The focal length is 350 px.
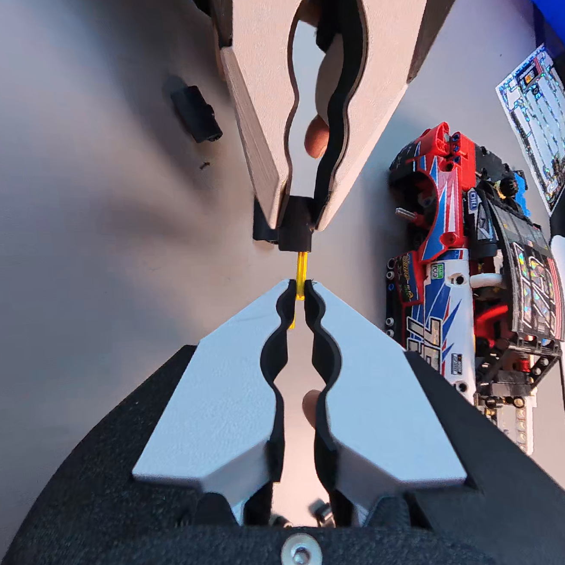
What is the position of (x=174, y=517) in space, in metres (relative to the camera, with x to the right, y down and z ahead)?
(-0.018, 0.040, 0.056)

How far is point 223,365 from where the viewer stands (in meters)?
0.09

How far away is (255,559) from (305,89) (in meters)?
0.24

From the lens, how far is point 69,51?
0.525 feet

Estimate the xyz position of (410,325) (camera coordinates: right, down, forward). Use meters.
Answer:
(0.085, 0.029, 0.220)

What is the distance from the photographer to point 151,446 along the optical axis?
6.8 centimetres

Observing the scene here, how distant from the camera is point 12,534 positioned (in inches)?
4.58

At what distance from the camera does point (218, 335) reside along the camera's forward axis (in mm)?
100

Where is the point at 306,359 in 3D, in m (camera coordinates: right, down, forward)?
(0.015, 0.044, 0.191)

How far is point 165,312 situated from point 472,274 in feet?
0.59

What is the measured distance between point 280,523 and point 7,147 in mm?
197

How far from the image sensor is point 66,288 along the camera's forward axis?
0.14 meters

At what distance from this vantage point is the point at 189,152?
0.18 m

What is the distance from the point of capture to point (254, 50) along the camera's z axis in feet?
0.39

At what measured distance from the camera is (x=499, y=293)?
22.1 cm
